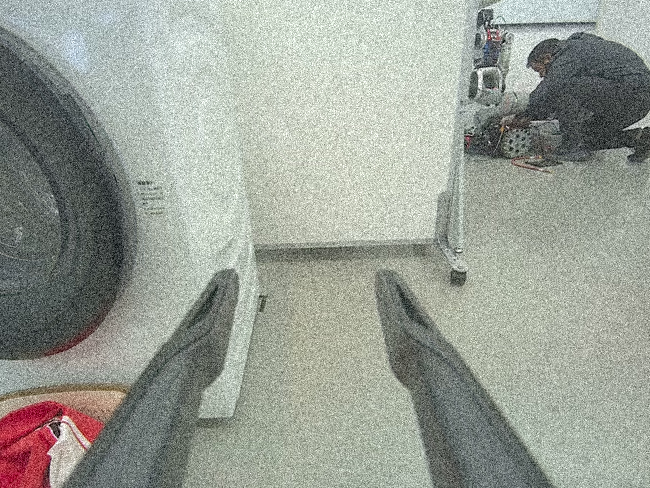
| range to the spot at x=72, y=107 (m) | 0.374 |
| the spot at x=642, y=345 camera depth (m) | 0.783 |
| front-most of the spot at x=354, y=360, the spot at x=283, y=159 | spot at x=354, y=360 |
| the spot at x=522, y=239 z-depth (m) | 1.323 |
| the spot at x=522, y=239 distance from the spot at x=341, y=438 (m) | 1.048 |
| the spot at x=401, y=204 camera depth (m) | 1.125 |
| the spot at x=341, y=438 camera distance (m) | 0.604 |
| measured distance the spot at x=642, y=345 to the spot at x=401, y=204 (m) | 0.664 |
